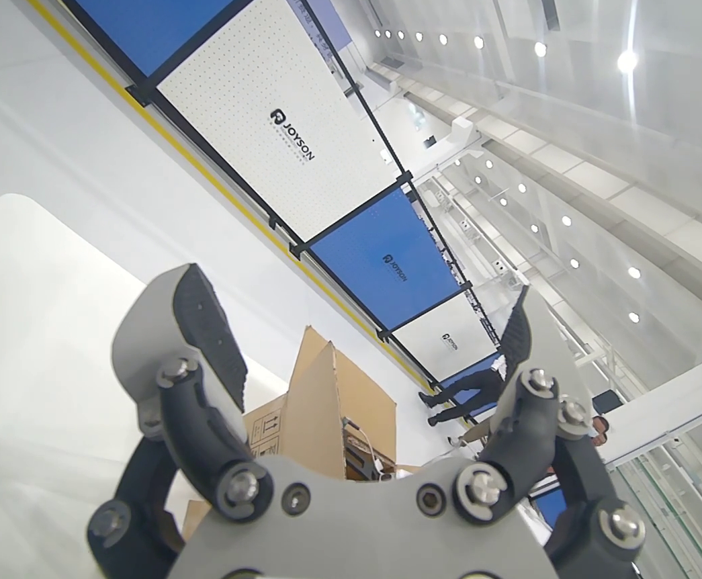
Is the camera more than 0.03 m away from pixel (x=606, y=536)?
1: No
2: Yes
2: Yes
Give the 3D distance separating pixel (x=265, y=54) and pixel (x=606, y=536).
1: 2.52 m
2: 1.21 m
1: 2.52 m
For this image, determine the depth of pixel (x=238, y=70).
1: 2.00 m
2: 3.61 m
1: 2.00 m
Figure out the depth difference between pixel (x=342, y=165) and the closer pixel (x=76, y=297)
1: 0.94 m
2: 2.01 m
2: 2.01 m
